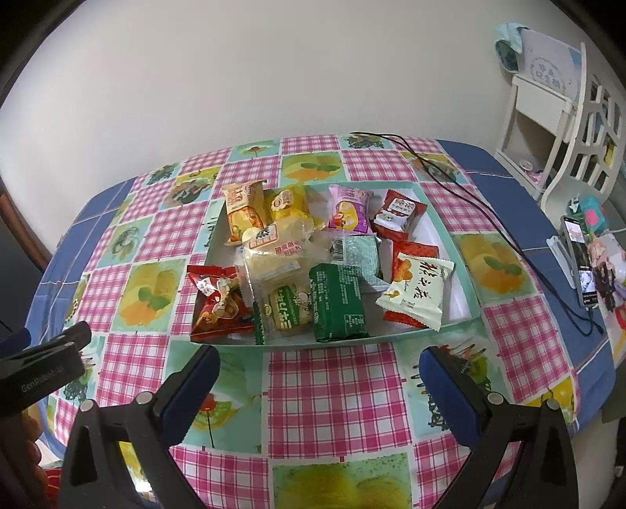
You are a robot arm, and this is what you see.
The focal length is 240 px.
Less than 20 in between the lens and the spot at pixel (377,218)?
Yes
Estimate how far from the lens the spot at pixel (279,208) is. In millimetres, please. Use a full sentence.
The spot at pixel (279,208) sits 273 mm from the camera.
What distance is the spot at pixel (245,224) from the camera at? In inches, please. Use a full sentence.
From the viewpoint of this photo, the spot at pixel (245,224) is 11.4 in away.
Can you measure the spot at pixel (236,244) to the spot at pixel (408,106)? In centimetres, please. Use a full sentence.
The direct distance between the spot at pixel (236,244) and the spot at pixel (408,106) works out to 51.8 cm.
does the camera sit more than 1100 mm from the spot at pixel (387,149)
No
